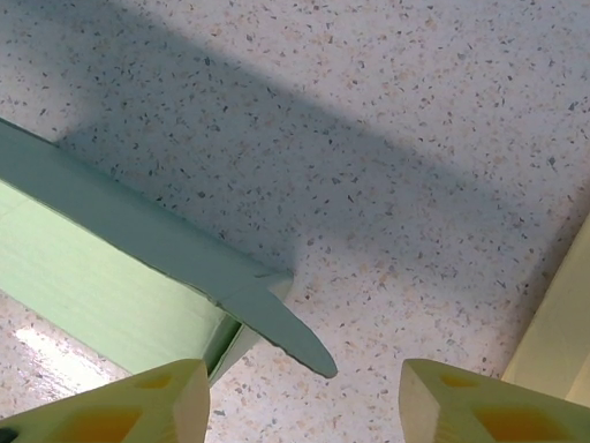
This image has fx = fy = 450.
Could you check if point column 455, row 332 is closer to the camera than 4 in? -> No.
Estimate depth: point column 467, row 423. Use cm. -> 6.5 cm, roughly.
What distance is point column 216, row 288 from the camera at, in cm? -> Looks like 11.2 cm.
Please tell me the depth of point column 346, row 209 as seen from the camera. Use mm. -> Roughly 233 mm.
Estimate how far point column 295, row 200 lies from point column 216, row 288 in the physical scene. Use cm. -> Around 12.8 cm.
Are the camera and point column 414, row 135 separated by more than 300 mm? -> No.
